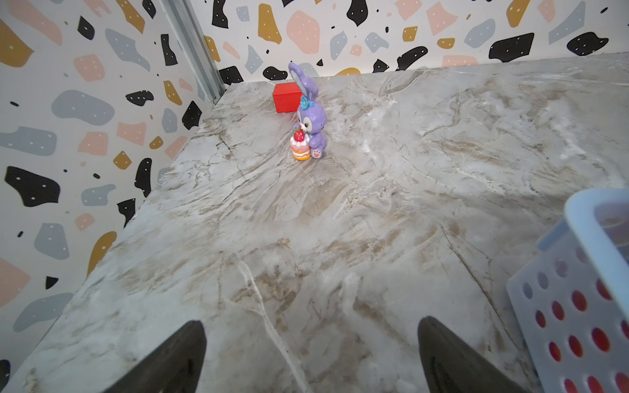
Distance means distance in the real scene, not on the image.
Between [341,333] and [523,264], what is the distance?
0.142 metres

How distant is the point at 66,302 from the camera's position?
0.239m

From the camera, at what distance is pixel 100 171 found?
0.277m

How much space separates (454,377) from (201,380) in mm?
154

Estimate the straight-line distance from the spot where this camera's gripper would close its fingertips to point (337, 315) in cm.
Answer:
7.2

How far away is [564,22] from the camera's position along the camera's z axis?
309 mm

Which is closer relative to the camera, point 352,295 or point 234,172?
point 352,295

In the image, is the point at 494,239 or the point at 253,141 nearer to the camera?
the point at 494,239

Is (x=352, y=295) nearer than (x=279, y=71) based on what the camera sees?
Yes

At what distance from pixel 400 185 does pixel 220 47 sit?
0.408 meters

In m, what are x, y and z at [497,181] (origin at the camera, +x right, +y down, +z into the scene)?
(0.176, -0.020, 0.208)

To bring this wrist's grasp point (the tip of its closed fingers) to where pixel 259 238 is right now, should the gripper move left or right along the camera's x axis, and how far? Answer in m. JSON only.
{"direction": "left", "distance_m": 0.048}

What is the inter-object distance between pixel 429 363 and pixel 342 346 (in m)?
0.074

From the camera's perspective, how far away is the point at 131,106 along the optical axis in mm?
312

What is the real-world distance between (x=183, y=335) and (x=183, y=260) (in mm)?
144

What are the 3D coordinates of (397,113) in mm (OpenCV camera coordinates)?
(117, -115, 296)

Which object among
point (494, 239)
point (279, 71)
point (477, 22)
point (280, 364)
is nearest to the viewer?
point (280, 364)

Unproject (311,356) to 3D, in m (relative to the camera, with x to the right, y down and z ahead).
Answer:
(0.001, 0.095, 0.148)

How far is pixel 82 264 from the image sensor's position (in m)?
0.260

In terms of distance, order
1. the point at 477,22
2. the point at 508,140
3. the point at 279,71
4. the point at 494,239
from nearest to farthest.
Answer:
the point at 494,239, the point at 508,140, the point at 477,22, the point at 279,71

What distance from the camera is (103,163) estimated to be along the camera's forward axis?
280mm

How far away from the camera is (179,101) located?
387 mm

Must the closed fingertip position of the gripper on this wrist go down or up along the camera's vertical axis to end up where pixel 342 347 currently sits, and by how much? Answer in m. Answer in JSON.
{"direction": "down", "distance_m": 0.040}

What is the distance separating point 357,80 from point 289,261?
319mm

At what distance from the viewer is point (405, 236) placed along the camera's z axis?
189 mm

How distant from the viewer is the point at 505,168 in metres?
0.216

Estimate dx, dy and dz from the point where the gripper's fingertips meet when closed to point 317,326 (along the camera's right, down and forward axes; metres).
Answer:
(0.005, 0.031, 0.062)
